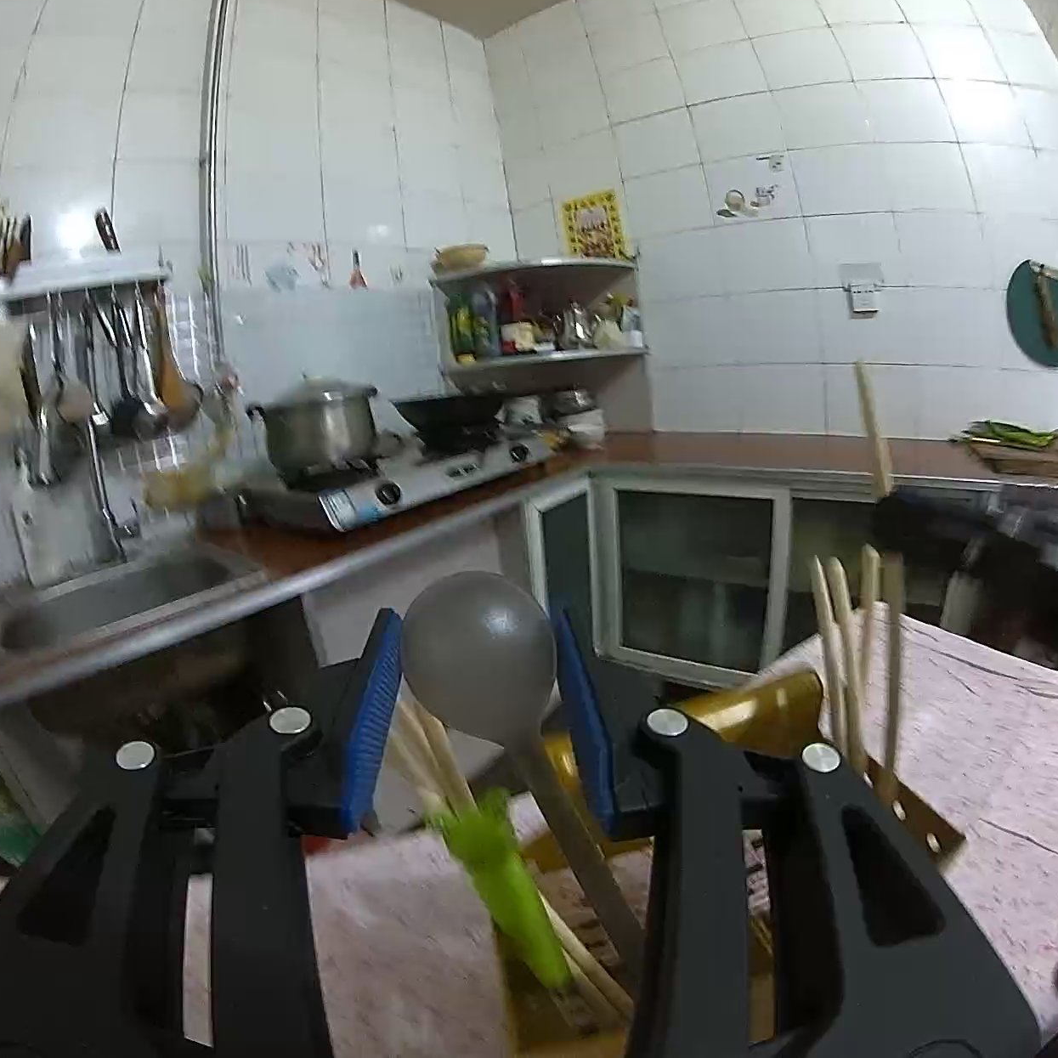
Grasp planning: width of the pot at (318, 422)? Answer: 23.0 centimetres
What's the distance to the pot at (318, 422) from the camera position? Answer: 102.5 centimetres
